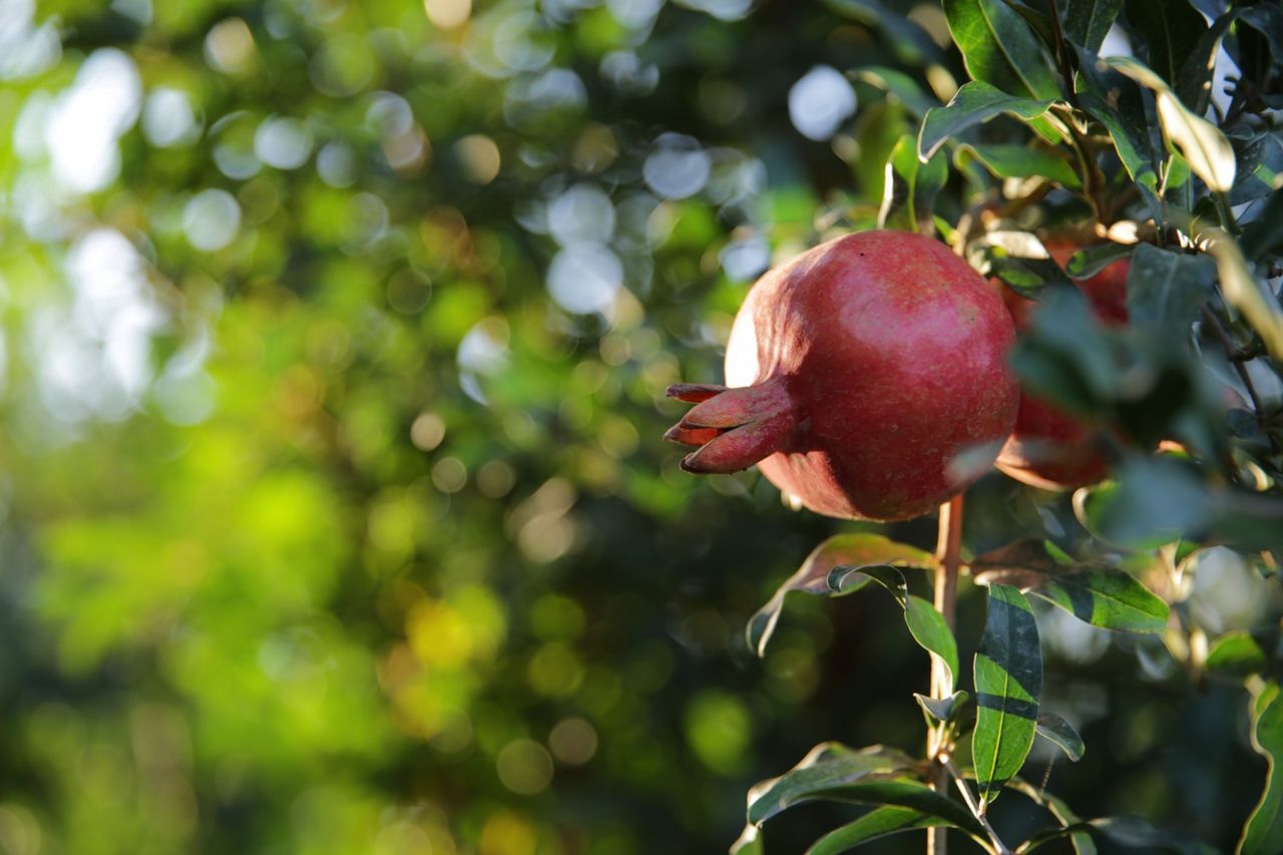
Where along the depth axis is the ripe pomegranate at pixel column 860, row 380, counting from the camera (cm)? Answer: 47.0 centimeters
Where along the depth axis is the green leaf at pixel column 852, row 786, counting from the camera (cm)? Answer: 49.2 centimeters
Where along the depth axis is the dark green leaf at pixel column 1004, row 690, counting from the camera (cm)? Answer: 49.3 centimeters
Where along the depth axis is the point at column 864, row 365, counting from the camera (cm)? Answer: 47.0 centimeters
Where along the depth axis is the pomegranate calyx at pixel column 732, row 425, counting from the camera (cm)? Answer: 48.0 centimeters
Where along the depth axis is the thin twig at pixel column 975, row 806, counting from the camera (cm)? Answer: 49.8 centimeters
